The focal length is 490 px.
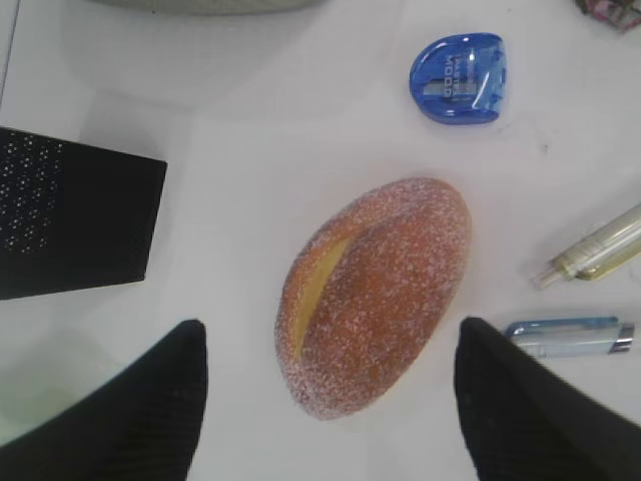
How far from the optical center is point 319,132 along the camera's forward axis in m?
0.252

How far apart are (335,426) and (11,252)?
6.60 inches

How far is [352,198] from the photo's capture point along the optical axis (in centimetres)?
24.7

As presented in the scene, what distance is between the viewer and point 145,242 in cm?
28.3

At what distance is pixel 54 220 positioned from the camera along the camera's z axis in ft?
0.728

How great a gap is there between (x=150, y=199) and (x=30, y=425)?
0.173m

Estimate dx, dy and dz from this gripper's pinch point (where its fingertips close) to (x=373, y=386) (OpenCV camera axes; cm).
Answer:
(1.7, 3.0, 6.8)

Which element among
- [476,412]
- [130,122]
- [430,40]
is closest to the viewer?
[476,412]

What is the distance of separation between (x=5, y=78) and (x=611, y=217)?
0.364 m

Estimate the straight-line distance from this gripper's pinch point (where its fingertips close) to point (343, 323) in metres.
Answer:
0.063

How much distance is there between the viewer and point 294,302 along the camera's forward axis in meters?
0.197

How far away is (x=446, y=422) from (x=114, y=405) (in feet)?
0.608

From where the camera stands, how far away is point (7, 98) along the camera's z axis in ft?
1.075

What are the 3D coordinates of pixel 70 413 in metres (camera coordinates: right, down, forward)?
(-0.040, 0.030, 0.079)

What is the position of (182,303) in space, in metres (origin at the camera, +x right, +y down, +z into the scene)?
(-0.079, 0.045, 0.281)

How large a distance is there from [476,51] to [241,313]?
172 mm

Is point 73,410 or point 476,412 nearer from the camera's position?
point 73,410

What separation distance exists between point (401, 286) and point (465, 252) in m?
0.033

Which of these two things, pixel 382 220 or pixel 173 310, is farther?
pixel 173 310

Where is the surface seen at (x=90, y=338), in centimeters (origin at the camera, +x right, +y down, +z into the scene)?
(-14.1, 6.9, 30.3)

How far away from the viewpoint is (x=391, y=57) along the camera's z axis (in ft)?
0.788

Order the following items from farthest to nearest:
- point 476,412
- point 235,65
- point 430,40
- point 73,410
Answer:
point 235,65 > point 430,40 > point 476,412 > point 73,410

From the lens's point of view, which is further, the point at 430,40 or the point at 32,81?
the point at 32,81

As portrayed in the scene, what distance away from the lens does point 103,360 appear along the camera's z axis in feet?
0.983

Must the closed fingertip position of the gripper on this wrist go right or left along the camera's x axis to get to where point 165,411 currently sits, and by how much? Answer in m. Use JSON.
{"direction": "left", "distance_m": 0.032}

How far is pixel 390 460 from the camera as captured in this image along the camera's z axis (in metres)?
0.239

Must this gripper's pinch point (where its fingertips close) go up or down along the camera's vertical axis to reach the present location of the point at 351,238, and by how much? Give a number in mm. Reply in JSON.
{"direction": "up", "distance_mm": 26}
